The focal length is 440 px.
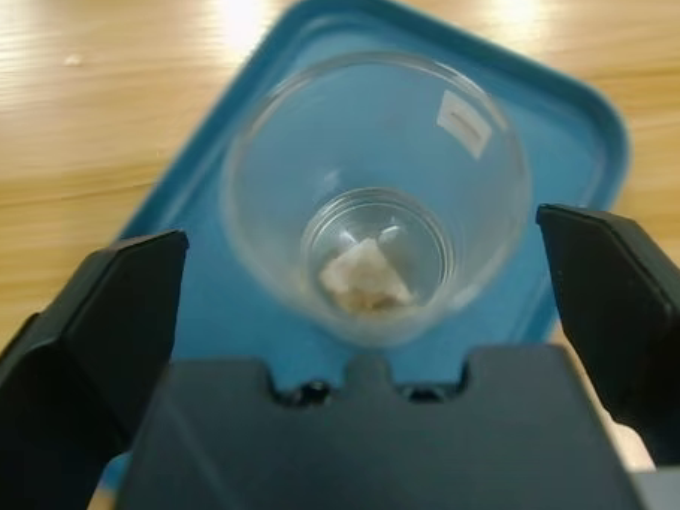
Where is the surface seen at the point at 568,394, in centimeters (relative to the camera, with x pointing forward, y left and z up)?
(5.2, -2.7, -1.7)

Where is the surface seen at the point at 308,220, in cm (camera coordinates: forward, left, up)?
(19.1, 1.3, 1.5)

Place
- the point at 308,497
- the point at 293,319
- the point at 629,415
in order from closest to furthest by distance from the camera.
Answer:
the point at 308,497 < the point at 629,415 < the point at 293,319

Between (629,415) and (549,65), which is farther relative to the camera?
(549,65)

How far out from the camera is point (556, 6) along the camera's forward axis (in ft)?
0.709

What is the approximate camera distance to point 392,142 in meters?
0.196

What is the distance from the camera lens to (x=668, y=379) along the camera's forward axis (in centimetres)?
7.5

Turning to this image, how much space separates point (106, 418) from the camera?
0.083 metres

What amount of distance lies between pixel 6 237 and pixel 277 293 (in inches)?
4.95

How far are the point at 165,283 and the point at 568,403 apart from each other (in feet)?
0.289

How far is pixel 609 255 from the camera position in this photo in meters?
0.087

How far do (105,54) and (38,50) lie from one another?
3.6 centimetres

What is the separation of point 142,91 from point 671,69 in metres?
0.250

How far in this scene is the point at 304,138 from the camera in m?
0.199

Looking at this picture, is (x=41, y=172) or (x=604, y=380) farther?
(x=41, y=172)

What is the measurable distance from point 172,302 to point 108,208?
11.6cm

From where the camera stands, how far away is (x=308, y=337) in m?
0.177

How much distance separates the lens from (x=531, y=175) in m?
0.188

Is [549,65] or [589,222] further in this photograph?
[549,65]

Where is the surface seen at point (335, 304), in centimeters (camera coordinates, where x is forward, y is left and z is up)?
(17.8, 0.2, -2.0)

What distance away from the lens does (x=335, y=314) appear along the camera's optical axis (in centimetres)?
17.7

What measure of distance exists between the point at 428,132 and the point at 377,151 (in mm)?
24

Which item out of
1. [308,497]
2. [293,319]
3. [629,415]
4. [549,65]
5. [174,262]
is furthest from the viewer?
[549,65]
